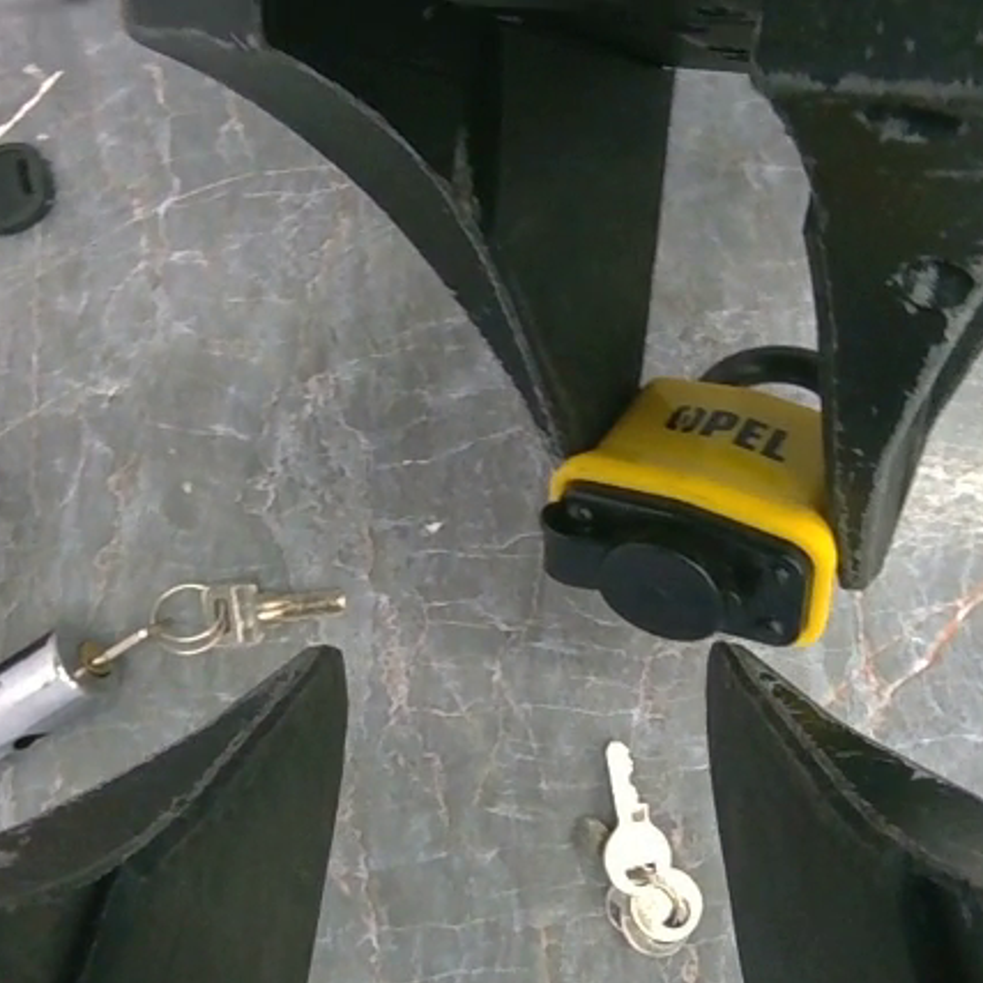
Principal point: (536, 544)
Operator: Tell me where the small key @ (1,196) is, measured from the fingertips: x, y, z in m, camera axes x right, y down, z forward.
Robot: (-0.161, -0.124, 0.152)
